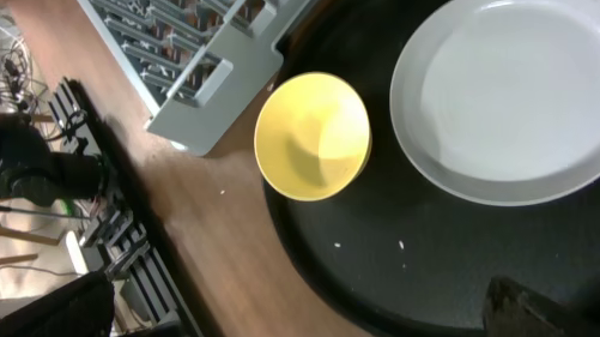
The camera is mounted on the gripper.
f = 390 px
What distance lies between the pale plate at <521, 90> and the tips of the gripper?
=> 31.3 centimeters
